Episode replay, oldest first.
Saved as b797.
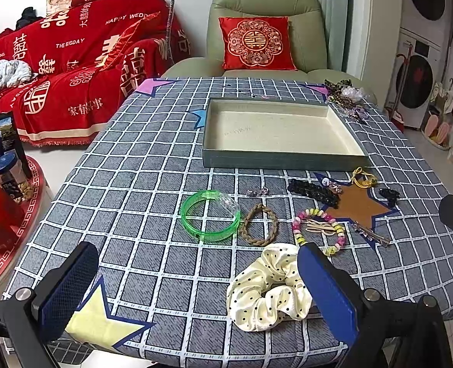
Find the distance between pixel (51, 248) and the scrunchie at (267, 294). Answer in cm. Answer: 27.2
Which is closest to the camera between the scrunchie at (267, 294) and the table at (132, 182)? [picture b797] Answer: scrunchie
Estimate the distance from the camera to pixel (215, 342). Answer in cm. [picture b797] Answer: 19.0
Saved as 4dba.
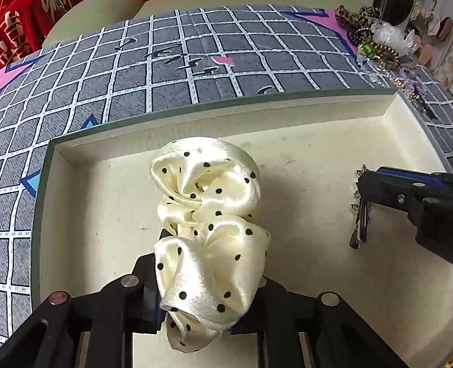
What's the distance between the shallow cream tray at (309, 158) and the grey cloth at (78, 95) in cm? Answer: 22.1
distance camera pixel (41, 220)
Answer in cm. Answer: 10.3
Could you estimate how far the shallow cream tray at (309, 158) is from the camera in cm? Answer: 16.3
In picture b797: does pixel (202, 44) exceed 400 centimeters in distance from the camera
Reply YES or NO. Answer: NO
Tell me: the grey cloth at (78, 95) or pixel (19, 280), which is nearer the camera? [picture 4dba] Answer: pixel (19, 280)
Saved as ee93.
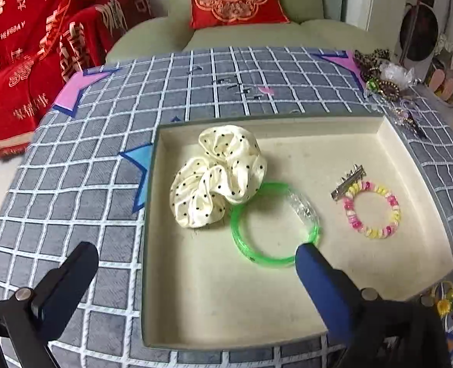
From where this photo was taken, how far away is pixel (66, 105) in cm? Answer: 33.6
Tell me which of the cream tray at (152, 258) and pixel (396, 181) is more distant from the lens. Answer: pixel (396, 181)
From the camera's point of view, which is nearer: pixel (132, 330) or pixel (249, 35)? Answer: pixel (132, 330)
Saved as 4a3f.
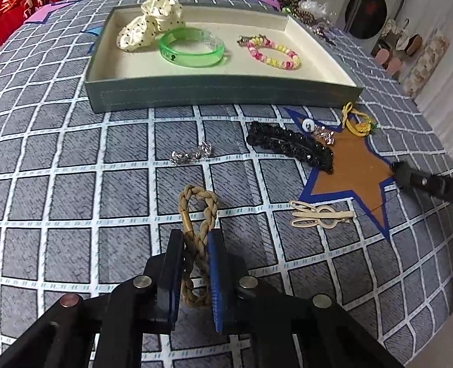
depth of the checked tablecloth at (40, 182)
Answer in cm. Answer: 13.9
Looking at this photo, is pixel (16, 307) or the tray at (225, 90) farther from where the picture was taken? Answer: tray at (225, 90)
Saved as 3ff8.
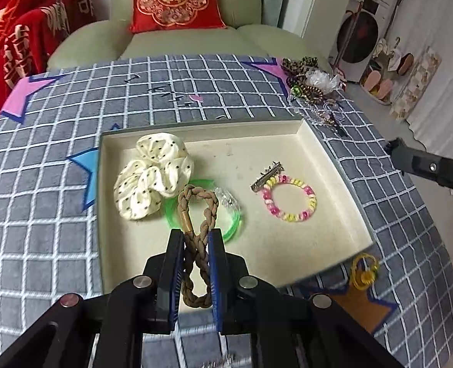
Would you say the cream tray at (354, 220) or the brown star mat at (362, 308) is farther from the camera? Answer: cream tray
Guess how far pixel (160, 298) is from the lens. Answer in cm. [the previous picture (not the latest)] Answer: 6.8
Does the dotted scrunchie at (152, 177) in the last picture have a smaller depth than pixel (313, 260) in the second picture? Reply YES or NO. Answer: NO
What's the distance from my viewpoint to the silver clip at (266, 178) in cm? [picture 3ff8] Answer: 28.7
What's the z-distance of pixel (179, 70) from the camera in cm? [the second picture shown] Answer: 21.0
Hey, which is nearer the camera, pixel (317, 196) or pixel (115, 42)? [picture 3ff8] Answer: pixel (317, 196)
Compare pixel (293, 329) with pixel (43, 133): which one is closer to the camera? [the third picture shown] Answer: pixel (293, 329)
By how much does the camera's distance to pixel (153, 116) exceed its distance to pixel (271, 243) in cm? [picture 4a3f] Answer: 3.5
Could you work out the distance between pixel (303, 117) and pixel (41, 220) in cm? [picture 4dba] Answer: 19.0
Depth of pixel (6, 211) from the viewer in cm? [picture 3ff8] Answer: 19.6
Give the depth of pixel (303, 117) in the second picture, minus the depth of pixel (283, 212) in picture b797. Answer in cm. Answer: -14.7
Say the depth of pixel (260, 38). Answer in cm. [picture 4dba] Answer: 24.8
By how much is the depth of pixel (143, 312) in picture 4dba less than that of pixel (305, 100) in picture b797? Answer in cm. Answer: 54.0
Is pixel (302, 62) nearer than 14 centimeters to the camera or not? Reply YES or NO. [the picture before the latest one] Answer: NO
